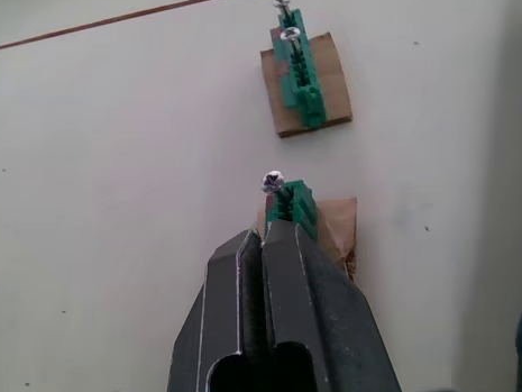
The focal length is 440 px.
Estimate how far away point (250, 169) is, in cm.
13.7
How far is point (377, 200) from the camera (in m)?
0.124
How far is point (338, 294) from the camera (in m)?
0.069
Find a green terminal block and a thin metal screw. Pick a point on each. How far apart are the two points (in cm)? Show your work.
Green terminal block: at (301, 92), depth ≈ 13.4 cm
Thin metal screw: at (274, 181), depth ≈ 10.3 cm
Gap in the image plane ≈ 3.2 cm
Depth gap = 13.4 − 10.3 = 3.1 cm
Straight-line distance = √(gap in the image plane² + depth gap²) = √(3.2² + 3.1²) = 4.5 cm
